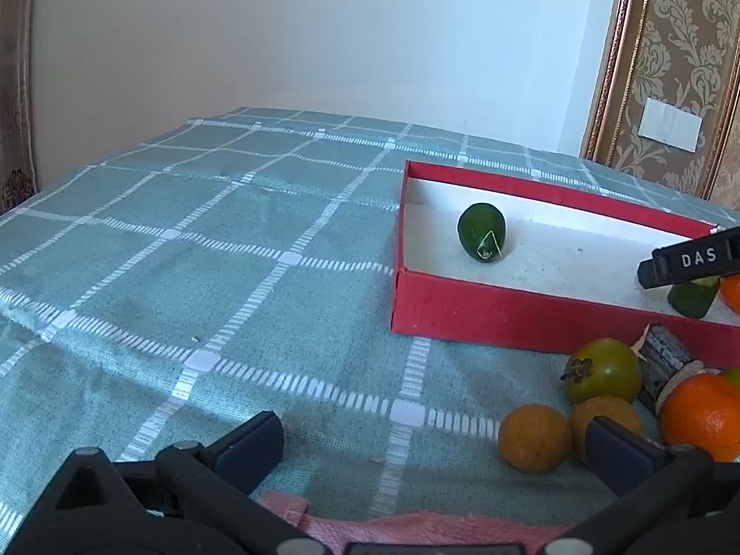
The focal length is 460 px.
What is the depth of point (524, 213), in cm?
36.8
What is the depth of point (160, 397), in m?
0.152
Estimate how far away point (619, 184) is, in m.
0.589
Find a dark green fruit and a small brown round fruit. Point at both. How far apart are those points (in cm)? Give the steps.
Dark green fruit: pixel (479, 225), depth ≈ 28.3 cm
Small brown round fruit: pixel (534, 433), depth ≈ 15.1 cm
Offset across the image ≈ 9.5 cm
Depth offset = 28.3 − 15.1 = 13.2 cm
Straight-line distance = √(offset across the image² + depth offset²) = √(9.5² + 13.2²) = 16.3 cm
